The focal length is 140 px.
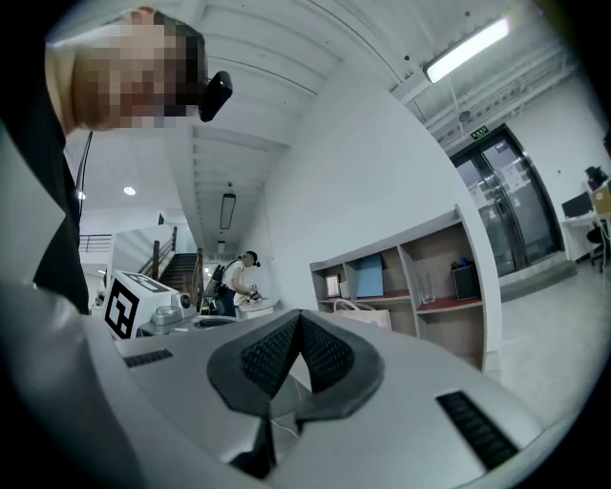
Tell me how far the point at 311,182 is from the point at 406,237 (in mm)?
920

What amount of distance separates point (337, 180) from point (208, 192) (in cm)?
223.9

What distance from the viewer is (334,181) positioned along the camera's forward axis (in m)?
0.97

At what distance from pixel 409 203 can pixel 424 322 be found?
1.768 ft

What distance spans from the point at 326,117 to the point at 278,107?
1.889ft

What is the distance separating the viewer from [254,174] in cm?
203.3

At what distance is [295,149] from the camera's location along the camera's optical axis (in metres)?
1.43

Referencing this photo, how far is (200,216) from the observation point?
2659 millimetres

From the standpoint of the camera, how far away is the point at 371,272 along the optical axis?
2.326ft

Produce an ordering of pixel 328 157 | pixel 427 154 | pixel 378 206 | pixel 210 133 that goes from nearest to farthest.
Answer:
pixel 427 154 → pixel 378 206 → pixel 328 157 → pixel 210 133

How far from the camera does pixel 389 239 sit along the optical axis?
25.97 inches

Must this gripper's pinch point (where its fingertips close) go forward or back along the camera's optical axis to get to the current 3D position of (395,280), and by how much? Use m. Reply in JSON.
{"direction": "forward", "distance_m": 0.534}

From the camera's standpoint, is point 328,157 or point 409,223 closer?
point 409,223

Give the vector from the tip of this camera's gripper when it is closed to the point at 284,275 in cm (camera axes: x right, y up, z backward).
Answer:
(-23.6, -36.5, -153.7)

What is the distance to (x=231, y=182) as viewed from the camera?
207.6cm

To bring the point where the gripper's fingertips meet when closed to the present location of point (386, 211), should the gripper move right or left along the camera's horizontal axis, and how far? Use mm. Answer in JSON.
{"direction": "right", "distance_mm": 426}

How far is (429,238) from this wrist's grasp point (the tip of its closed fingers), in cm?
68.2

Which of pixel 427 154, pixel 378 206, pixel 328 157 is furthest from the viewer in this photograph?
pixel 328 157

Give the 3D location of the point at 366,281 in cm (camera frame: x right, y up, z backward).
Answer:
(32.7, -22.1, -71.6)

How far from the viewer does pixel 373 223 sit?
2.420 feet

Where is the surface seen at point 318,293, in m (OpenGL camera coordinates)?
(0.095, -0.376, -0.964)

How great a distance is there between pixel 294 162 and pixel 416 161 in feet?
3.97

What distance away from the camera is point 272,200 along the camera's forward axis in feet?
6.34

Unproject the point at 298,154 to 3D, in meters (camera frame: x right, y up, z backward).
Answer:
(-0.067, 0.900, -1.380)

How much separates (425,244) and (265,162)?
2062 mm

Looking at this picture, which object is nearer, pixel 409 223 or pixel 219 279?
pixel 409 223
